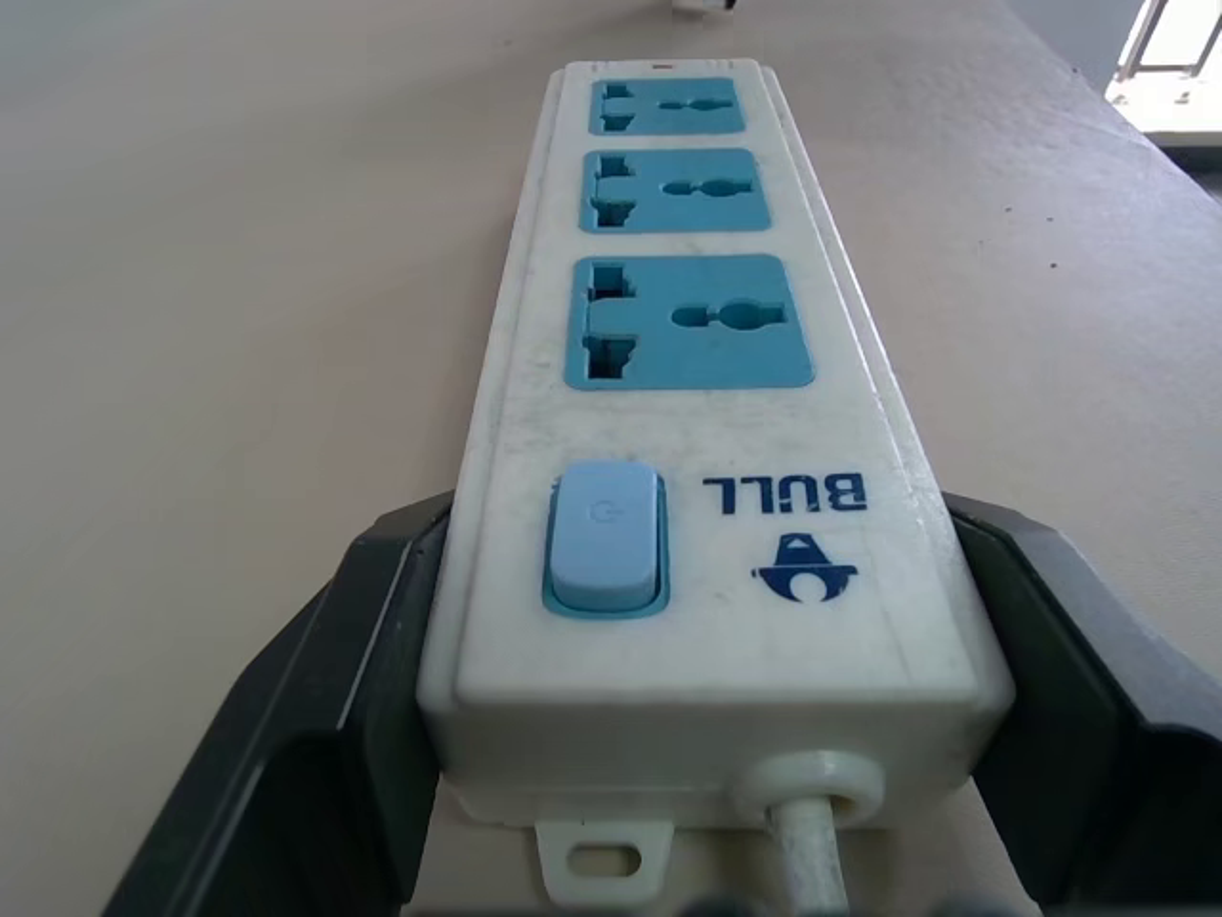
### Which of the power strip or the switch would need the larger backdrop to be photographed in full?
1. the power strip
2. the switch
1. the power strip

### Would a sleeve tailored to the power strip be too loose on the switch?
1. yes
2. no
1. yes

